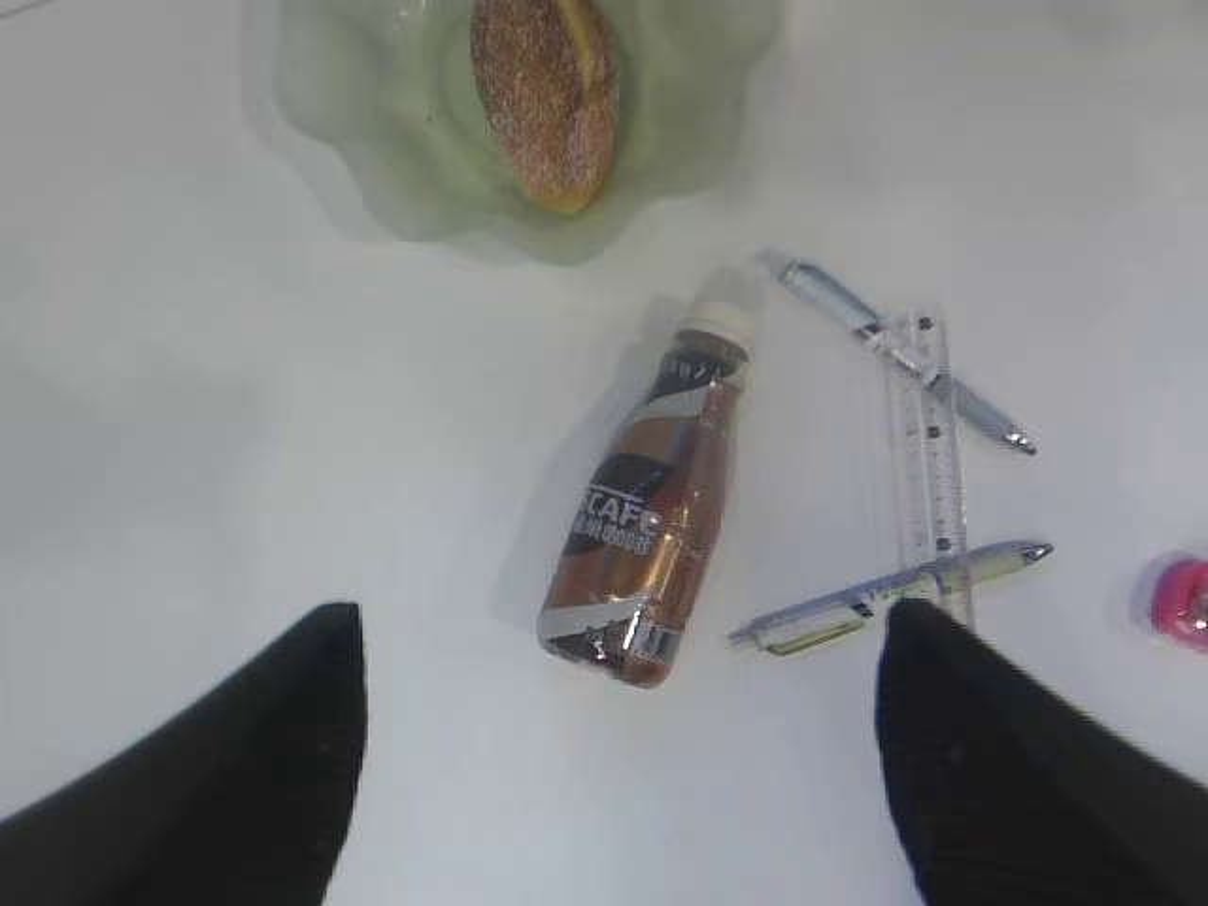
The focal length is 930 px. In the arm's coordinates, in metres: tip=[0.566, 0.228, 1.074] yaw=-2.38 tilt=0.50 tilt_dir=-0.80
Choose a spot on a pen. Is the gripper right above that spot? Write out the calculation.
Pen: at (789, 631)
Going straight down, the gripper lands at: (618, 584)
Error right in the image ≈ 0.076 m
Error up in the image ≈ -0.022 m
Image right, in the arm's axes = (cos(yaw), sin(yaw)) = (cos(-2.38), sin(-2.38)) = (-0.724, -0.690)
Image up, in the arm's axes = (-sin(yaw), cos(yaw)) = (0.690, -0.724)
Move = error right · image right + error up · image up = 0.076 · (-0.724, -0.690) + (-0.022) · (0.690, -0.724) = (-0.070, -0.037) m
Target = tip + move = (0.566, 0.228) + (-0.070, -0.037) = (0.496, 0.191) m
Distance to move = √((-0.070)² + (-0.037)²) = 0.079 m
Lined up (within 0.02 m)? 0.079 ≥ 0.02, so no
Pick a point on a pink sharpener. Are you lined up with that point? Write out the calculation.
Pink sharpener: at (1180, 599)
Going straight down, the gripper lands at: (618, 584)
Error right in the image ≈ 0.242 m
Error up in the image ≈ -0.007 m
Image right, in the arm's axes = (cos(yaw), sin(yaw)) = (cos(-2.38), sin(-2.38)) = (-0.724, -0.690)
Image up, in the arm's axes = (-sin(yaw), cos(yaw)) = (0.690, -0.724)
Move = error right · image right + error up · image up = 0.242 · (-0.724, -0.690) + (-0.007) · (0.690, -0.724) = (-0.180, -0.162) m
Target = tip + move = (0.566, 0.228) + (-0.180, -0.162) = (0.386, 0.066) m
Distance to move = √((-0.180)² + (-0.162)²) = 0.242 m
Lined up (within 0.02 m)? 0.242 ≥ 0.02, so no
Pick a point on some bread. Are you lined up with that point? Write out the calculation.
Bread: at (542, 61)
Going straight down, the gripper lands at: (618, 584)
Error right in the image ≈ -0.032 m
Error up in the image ≈ 0.213 m
Image right, in the arm's axes = (cos(yaw), sin(yaw)) = (cos(-2.38), sin(-2.38)) = (-0.724, -0.690)
Image up, in the arm's axes = (-sin(yaw), cos(yaw)) = (0.690, -0.724)
Move = error right · image right + error up · image up = -0.032 · (-0.724, -0.690) + 0.213 · (0.690, -0.724) = (0.170, -0.132) m
Target = tip + move = (0.566, 0.228) + (0.170, -0.132) = (0.736, 0.096) m
Distance to move = √(0.170² + (-0.132)²) = 0.215 m
Lined up (within 0.02 m)? 0.215 ≥ 0.02, so no
